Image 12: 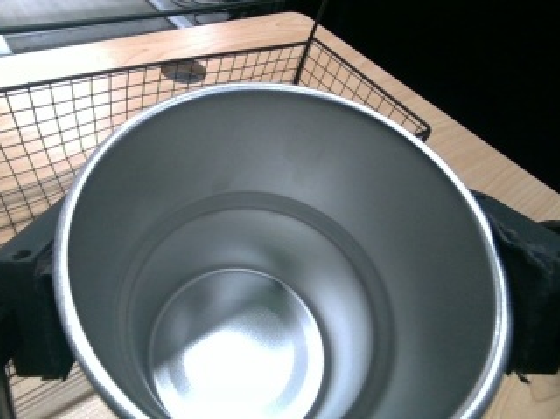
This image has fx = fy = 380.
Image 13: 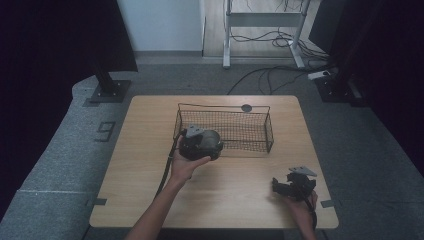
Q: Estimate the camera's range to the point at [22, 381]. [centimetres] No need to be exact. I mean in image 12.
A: about 19 centimetres
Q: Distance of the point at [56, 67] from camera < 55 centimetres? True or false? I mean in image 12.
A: true
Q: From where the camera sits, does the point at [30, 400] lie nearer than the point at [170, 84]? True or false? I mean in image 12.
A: true
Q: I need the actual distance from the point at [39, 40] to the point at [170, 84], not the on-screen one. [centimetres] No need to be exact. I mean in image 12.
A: about 139 centimetres
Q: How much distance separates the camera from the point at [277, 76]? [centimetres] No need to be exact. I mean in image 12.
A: about 44 centimetres
